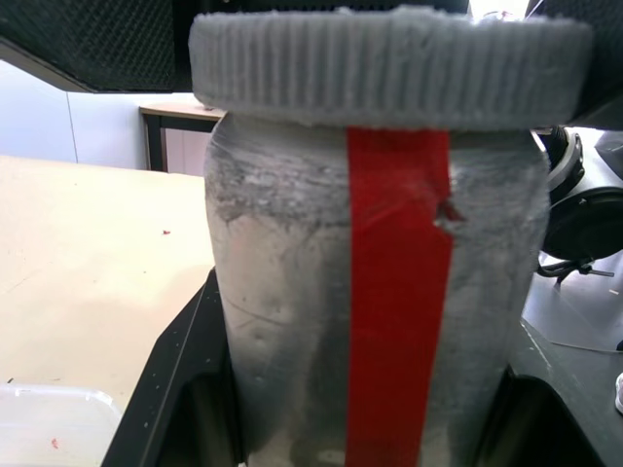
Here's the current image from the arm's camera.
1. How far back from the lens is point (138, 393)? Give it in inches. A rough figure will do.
2 inches.
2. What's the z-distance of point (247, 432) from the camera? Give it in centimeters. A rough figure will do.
7 centimeters.
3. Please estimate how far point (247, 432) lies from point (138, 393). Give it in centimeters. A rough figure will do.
2 centimeters.
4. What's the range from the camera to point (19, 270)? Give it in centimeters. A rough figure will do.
36 centimeters.
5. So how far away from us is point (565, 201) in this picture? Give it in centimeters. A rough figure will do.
25 centimeters.
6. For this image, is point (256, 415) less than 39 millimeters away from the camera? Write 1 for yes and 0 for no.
0
